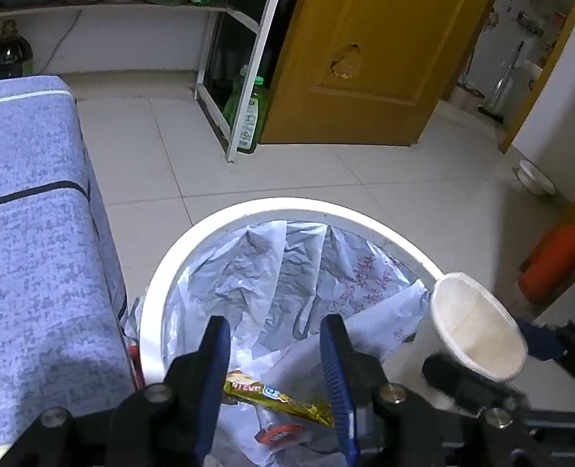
point (283, 62) compared to point (303, 374), nearer: Point (303, 374)
lens-to-point (535, 381) distance: 2.1 feet
point (494, 51) to point (521, 120) depth separation: 1.8 feet
Distance (point (505, 57), point (283, 62)): 9.6 feet
point (524, 243) distance from lens: 4.2 feet
straight-line distance point (524, 243) to point (494, 51): 7.4 feet
camera depth of point (505, 57): 8.6 feet
